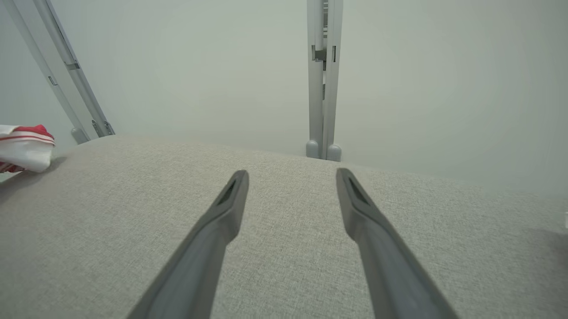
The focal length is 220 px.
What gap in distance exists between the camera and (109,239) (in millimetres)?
233

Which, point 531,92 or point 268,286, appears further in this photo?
point 531,92

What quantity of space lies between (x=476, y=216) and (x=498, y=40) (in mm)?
376

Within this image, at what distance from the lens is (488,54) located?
1.332 ft

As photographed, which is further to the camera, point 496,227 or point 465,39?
point 465,39

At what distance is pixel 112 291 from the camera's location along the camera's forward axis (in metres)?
0.18

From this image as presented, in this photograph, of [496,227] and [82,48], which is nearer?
[496,227]

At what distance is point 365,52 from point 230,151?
36.9 centimetres

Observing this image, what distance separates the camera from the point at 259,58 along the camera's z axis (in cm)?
59.6

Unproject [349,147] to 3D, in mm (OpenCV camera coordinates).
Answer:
(183, -34, 624)

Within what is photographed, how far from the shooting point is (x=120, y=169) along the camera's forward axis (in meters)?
0.36

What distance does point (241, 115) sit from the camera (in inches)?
28.18

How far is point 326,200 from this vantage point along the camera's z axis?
0.871 ft

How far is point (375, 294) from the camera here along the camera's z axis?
0.07 m

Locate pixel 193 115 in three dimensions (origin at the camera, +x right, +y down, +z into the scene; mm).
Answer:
(-331, -160, 793)

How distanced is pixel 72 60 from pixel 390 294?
1286 millimetres

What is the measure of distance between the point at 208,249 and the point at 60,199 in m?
0.38
